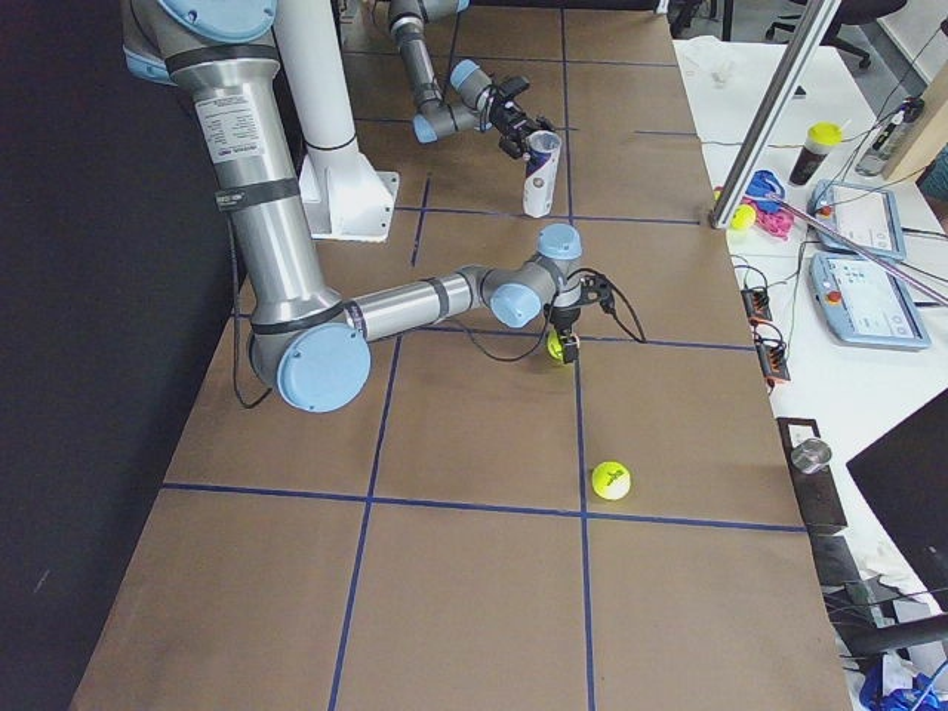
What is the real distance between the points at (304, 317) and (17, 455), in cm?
52.4
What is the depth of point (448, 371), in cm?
118.3
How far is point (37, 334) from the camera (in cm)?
80.8
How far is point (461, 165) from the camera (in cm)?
158.8
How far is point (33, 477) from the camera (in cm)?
83.4
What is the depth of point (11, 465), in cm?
78.8
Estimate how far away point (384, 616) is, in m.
0.910
